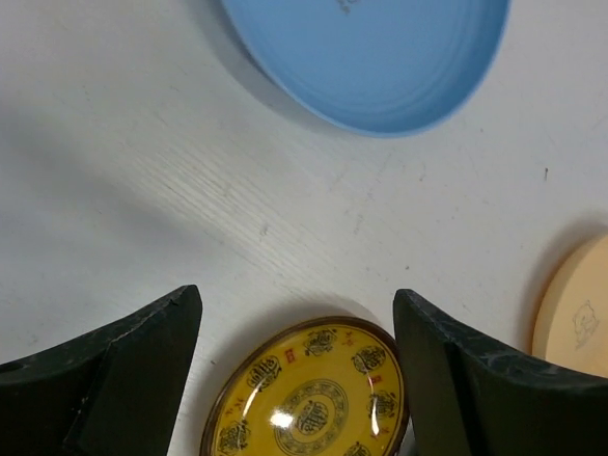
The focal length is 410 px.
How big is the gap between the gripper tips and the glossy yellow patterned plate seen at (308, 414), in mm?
148 mm

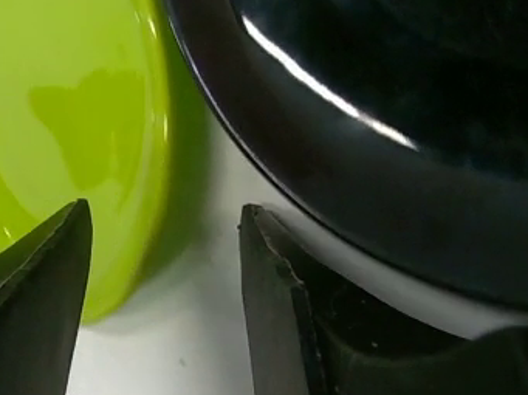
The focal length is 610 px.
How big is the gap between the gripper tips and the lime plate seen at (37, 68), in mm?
81 mm

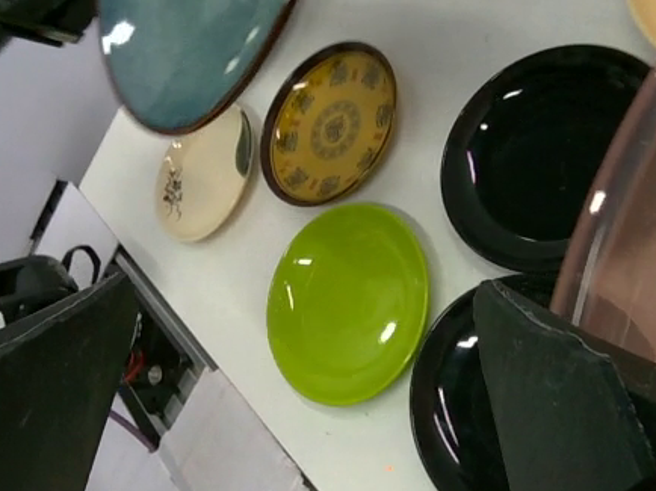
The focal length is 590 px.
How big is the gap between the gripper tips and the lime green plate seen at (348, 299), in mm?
308 mm

